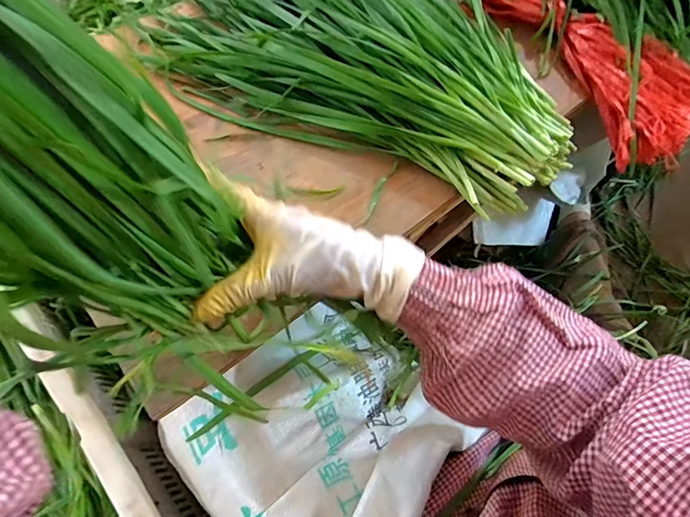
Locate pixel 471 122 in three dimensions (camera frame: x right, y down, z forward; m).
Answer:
(0.125, -0.132, 0.390)

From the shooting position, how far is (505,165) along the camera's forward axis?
372 mm

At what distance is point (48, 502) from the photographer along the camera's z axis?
0.457m

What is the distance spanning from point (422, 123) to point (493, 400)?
0.281 m

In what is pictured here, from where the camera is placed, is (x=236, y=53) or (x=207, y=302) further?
(x=236, y=53)

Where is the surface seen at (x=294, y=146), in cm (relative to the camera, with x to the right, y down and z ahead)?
(-5.3, -12.2, 46.0)

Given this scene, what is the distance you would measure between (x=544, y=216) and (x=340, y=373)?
21.33 inches

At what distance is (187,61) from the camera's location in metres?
0.495

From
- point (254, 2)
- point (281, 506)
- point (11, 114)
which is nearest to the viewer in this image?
point (11, 114)

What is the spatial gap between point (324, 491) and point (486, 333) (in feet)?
0.747

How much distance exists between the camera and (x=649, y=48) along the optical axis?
1.369ft

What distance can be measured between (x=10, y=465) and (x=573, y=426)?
0.949 feet

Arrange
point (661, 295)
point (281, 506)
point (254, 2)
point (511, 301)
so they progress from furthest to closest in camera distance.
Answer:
point (661, 295), point (254, 2), point (281, 506), point (511, 301)

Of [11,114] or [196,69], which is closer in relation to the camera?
[11,114]

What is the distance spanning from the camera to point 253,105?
18.56 inches

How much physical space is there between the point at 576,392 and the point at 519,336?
0.165ft

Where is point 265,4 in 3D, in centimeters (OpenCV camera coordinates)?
(-9.0, -30.0, 50.7)

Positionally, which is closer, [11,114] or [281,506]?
[11,114]

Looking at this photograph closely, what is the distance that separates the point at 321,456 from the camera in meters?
0.394

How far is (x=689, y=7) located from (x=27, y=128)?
0.571 metres

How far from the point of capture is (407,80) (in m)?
0.418

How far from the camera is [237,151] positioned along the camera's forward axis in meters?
0.450

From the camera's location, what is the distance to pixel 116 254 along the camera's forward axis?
0.213m
